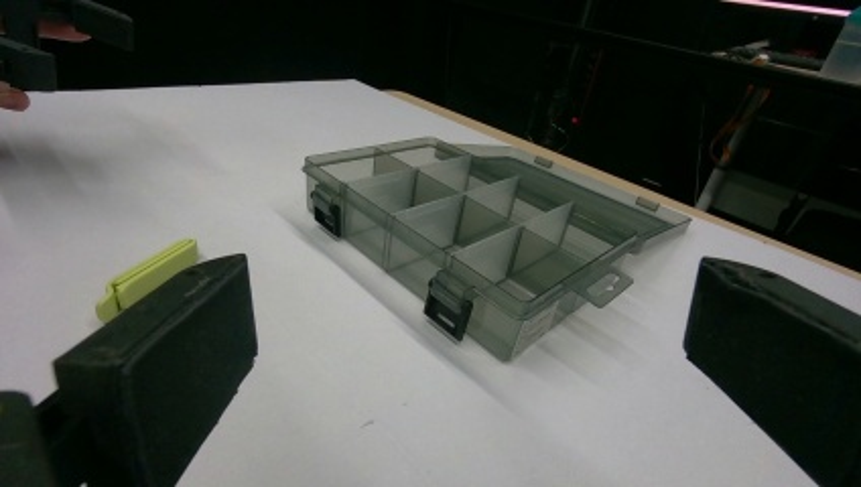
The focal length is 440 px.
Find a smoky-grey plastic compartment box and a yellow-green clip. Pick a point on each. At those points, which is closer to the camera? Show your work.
Smoky-grey plastic compartment box: pixel (498, 254), depth: about 26.4 cm
Yellow-green clip: pixel (133, 285), depth: about 22.0 cm
Compare the depths: 22.0 < 26.4
Closer: yellow-green clip
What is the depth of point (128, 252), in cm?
26.0
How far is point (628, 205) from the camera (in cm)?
40.7
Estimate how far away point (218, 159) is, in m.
0.390
